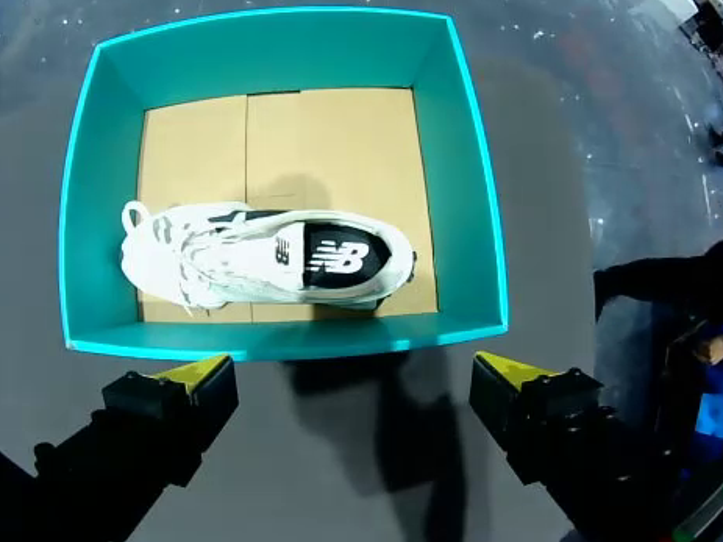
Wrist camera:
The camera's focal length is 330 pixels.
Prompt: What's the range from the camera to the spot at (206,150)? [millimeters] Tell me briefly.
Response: I'd say 340 mm.

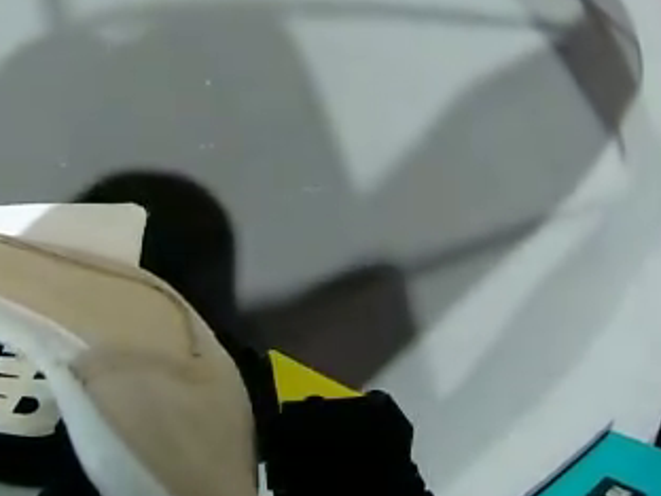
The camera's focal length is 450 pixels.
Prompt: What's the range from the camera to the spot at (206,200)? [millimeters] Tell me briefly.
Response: I'd say 172 mm.

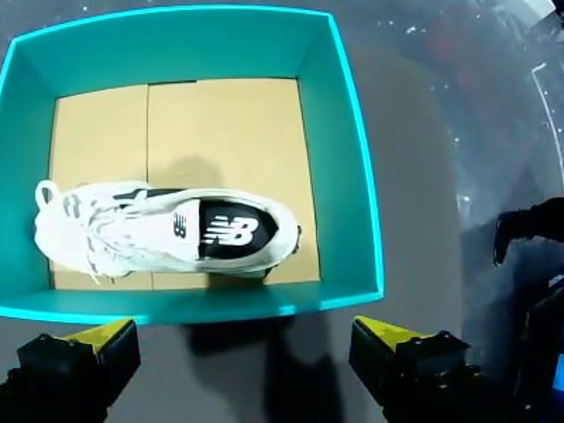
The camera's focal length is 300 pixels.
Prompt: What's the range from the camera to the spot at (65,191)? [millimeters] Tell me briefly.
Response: I'd say 309 mm.

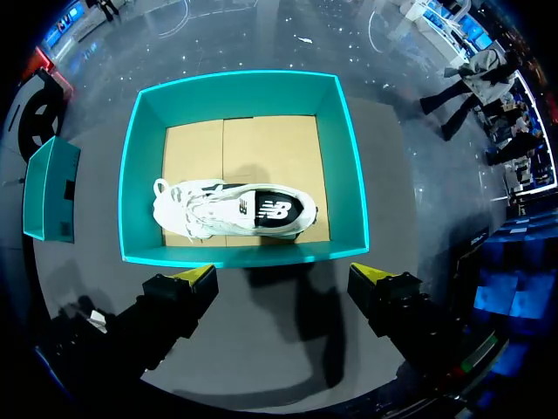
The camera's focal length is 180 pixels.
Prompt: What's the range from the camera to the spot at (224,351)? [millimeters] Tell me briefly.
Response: I'd say 313 mm.

